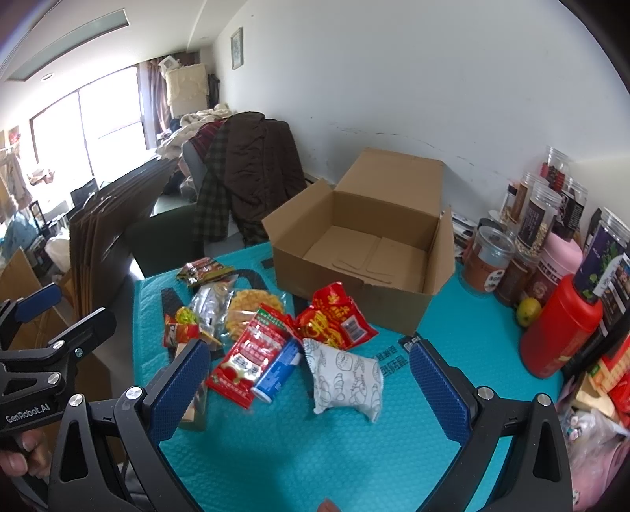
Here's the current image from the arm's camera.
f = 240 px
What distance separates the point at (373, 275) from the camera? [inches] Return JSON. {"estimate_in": 16.5}
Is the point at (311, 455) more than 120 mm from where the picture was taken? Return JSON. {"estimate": true}
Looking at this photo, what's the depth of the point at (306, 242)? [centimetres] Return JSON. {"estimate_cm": 45.6}
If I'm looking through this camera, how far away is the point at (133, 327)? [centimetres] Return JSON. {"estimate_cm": 31.1}
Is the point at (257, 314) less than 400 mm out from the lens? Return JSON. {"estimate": true}
